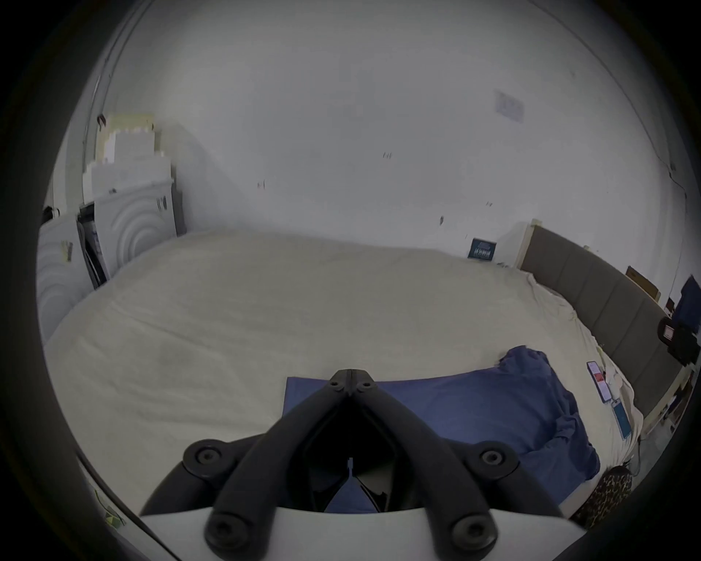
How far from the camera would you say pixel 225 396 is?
0.267m

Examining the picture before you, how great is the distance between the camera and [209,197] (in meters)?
1.001

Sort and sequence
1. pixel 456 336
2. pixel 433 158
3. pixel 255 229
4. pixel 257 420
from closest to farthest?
pixel 257 420 < pixel 456 336 < pixel 433 158 < pixel 255 229

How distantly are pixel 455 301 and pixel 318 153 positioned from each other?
2.953ft

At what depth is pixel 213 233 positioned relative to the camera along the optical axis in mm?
917

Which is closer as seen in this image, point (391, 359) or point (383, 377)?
point (383, 377)

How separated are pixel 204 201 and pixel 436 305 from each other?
136.0 cm

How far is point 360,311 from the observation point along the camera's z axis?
0.514 m

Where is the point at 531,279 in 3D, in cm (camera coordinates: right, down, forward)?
(91.1, -0.6, 78.4)

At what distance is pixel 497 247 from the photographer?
3.432 feet

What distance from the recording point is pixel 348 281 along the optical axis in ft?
2.109

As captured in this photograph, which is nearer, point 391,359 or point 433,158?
point 391,359

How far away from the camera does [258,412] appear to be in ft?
0.847

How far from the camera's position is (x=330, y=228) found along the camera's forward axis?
3.503 ft

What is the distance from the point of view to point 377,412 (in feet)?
0.227

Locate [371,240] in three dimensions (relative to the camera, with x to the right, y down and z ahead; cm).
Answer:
(10.7, -21.4, 108.5)

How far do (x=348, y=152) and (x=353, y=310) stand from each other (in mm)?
791

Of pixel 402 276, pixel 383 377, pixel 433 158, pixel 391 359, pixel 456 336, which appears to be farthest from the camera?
pixel 433 158

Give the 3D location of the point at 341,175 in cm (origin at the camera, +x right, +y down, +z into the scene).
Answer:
(-4.9, -52.4, 93.7)

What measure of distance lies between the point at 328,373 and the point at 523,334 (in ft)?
1.879

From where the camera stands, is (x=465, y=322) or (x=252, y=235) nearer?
(x=465, y=322)

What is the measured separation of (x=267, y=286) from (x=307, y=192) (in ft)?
2.066

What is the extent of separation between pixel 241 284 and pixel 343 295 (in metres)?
0.301
